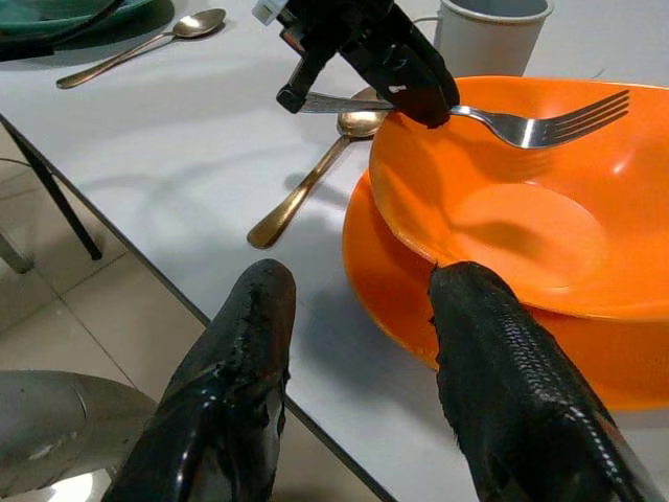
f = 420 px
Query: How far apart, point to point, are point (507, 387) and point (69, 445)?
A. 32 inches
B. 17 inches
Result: B. 17 inches
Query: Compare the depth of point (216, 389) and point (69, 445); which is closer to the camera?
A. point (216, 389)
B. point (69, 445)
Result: A. point (216, 389)
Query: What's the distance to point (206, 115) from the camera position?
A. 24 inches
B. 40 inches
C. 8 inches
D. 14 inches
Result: D. 14 inches
